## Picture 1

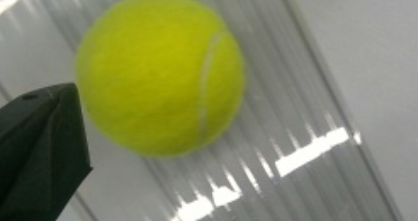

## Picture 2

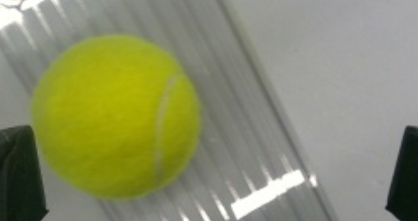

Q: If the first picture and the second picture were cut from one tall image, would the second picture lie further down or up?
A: up
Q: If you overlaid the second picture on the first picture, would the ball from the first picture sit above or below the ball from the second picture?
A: above
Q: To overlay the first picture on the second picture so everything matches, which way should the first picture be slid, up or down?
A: down
